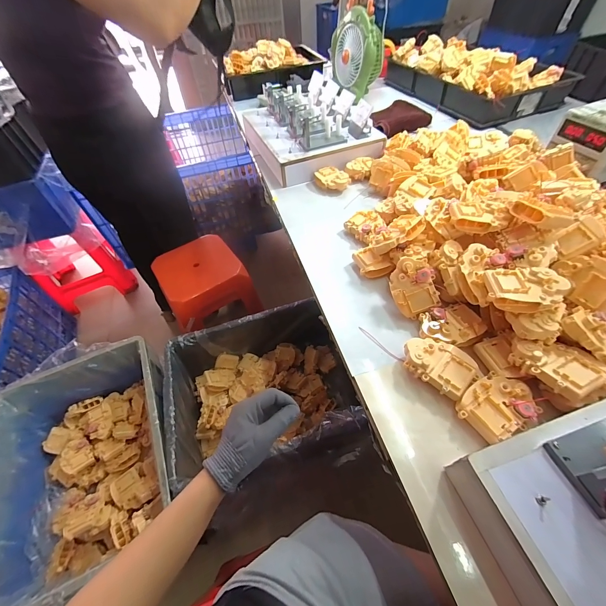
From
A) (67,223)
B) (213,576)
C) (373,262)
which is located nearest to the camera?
(373,262)

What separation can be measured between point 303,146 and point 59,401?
1.060 m

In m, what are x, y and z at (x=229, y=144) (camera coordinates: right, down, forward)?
(-0.423, -0.906, 1.653)

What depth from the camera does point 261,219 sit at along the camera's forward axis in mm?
1397

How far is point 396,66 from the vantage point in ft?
3.929

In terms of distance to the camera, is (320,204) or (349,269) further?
(320,204)

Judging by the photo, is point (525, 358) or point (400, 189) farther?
point (400, 189)

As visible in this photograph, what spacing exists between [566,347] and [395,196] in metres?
0.422

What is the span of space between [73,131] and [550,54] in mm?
2678

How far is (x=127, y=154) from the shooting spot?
89.2cm

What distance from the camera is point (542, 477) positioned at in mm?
297

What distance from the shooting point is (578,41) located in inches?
71.02

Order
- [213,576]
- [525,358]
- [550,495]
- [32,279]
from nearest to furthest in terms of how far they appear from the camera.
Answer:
[550,495]
[525,358]
[213,576]
[32,279]

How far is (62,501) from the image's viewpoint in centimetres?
76.6

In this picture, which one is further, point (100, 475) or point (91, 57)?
point (100, 475)

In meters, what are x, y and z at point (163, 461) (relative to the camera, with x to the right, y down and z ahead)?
(-0.319, 0.362, 0.661)

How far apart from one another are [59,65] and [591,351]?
1.174 meters

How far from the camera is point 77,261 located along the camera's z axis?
171.3 centimetres

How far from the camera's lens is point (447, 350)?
43.7cm

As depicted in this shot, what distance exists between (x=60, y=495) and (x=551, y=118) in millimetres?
1933

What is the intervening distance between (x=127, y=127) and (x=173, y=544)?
0.985m

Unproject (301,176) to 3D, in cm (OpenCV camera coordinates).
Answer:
(-0.5, -34.9, 79.6)

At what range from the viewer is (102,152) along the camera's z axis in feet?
2.888
